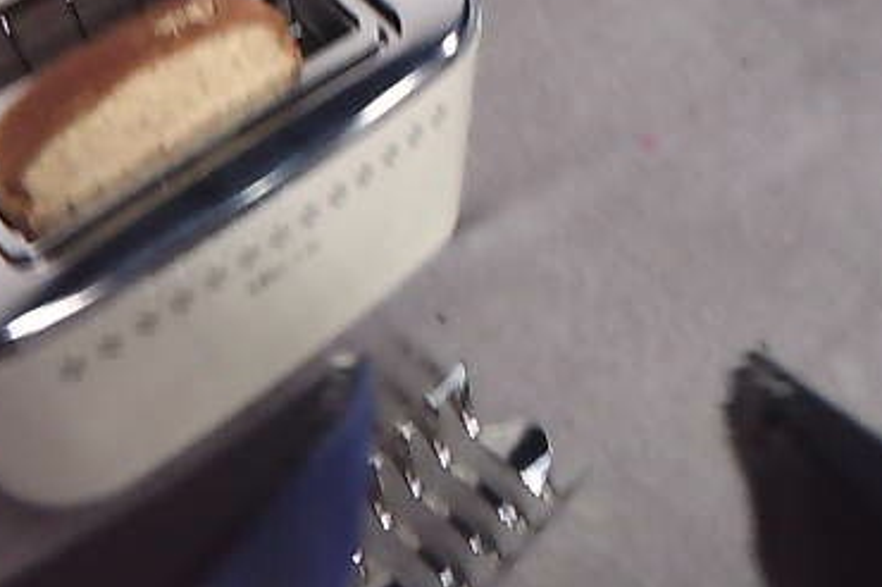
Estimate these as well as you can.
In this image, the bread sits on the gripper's left.
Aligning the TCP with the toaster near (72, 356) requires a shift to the left.
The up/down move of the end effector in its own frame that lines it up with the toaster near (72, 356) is 4.3 inches down.
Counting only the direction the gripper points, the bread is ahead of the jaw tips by 8.7 inches.
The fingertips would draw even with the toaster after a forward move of 7.8 inches.
